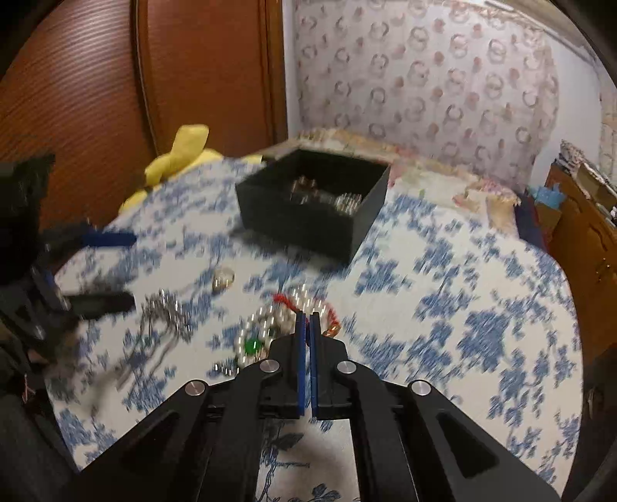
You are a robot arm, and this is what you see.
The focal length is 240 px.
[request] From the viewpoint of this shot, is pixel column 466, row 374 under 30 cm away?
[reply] yep
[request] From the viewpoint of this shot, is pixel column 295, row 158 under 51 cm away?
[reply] yep
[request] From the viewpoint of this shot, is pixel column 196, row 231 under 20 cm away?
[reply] nope
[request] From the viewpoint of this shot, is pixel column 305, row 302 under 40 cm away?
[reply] yep
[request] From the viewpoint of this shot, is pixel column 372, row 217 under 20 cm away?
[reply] nope
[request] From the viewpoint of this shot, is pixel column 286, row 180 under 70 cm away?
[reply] yep
